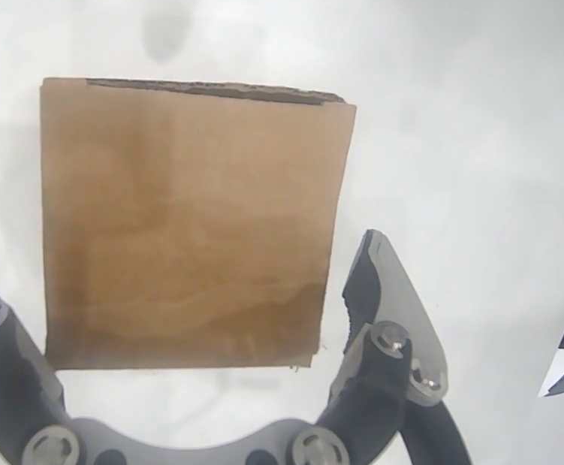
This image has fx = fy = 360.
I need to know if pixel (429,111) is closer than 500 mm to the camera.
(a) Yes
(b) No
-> a
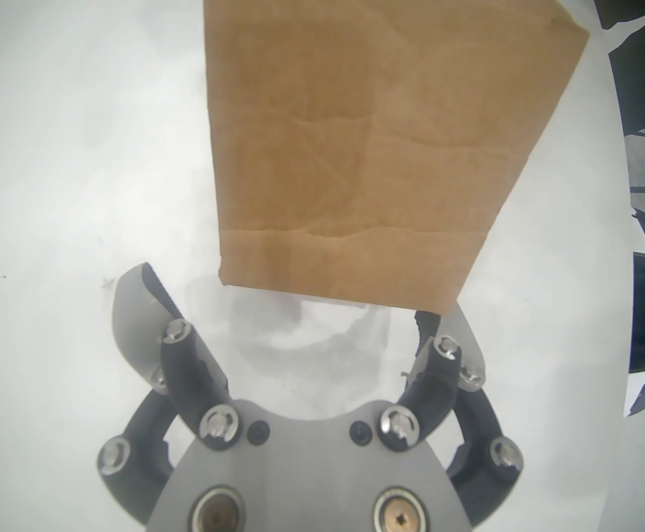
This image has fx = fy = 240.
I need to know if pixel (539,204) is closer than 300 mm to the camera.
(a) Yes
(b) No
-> a
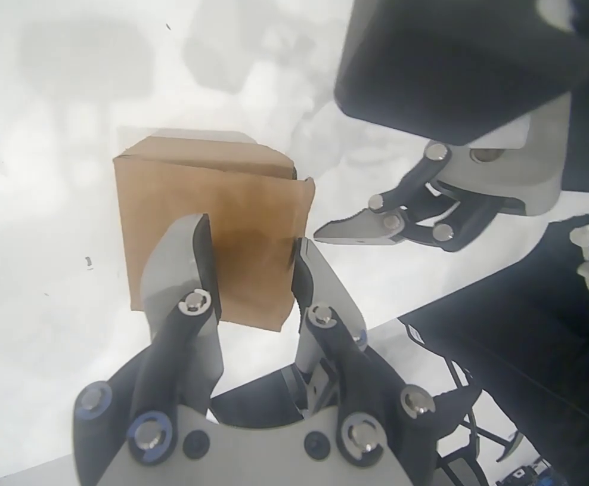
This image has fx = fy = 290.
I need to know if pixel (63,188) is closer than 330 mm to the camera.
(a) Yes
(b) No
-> a
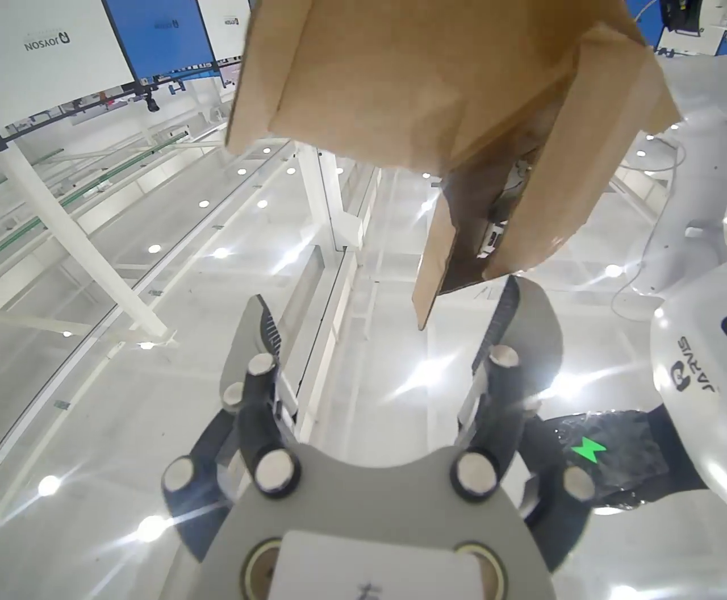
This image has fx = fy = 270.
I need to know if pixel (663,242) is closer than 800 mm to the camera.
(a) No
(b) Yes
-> b
